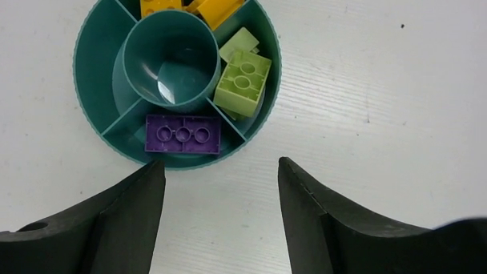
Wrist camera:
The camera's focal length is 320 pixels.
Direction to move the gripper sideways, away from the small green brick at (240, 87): left.
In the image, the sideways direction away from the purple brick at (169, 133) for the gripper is right.
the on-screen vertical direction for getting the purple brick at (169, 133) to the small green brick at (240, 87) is up
